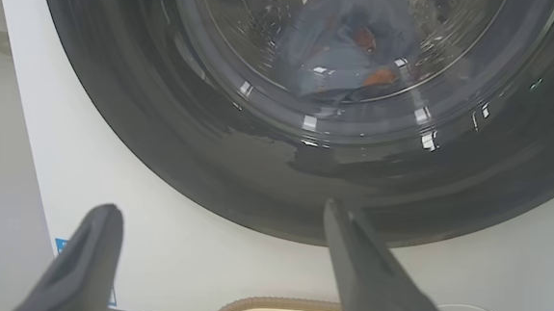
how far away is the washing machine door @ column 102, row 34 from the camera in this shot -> about 36.8 cm
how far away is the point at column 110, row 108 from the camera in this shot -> about 40.0 cm
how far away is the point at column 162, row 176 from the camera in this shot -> about 43.1 cm
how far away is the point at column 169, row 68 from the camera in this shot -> about 39.3 cm
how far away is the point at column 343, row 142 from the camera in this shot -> about 42.7 cm
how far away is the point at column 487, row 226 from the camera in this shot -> about 42.7 cm
